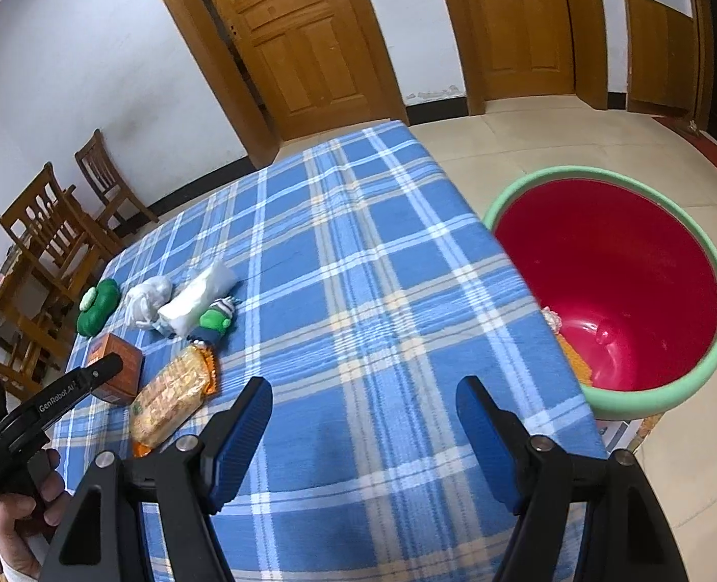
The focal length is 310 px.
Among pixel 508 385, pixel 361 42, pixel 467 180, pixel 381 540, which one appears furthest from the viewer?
pixel 361 42

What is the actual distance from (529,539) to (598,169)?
1.097 ft

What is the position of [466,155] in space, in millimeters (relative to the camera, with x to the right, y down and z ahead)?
(478, -607, 1249)

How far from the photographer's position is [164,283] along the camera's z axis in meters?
0.283

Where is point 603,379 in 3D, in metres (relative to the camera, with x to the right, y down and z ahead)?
(0.336, 0.119, 0.320)

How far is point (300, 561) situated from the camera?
0.370ft

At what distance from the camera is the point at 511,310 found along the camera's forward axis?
16.4 centimetres

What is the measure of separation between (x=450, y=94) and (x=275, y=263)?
65.77 inches

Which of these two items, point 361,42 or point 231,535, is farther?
point 361,42

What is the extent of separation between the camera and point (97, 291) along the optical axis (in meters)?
0.330

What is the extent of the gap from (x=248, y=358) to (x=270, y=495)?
0.316 feet

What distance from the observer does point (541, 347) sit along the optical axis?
14.5 centimetres

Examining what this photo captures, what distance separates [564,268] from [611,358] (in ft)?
0.501

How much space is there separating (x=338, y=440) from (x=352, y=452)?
1.0cm

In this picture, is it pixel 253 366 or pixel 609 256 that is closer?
pixel 253 366

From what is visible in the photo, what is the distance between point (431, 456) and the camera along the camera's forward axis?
0.132 meters

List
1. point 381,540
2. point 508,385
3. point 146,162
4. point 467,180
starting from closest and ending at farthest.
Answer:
point 381,540
point 508,385
point 467,180
point 146,162

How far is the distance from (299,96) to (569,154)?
1598 millimetres

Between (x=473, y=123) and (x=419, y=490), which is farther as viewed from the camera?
(x=473, y=123)

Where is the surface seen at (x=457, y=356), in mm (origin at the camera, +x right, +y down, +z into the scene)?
(53, 35, 159)

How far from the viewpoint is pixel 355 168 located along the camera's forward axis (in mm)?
319

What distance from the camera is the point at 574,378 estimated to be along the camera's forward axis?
12.7 centimetres

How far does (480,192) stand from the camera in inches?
42.35
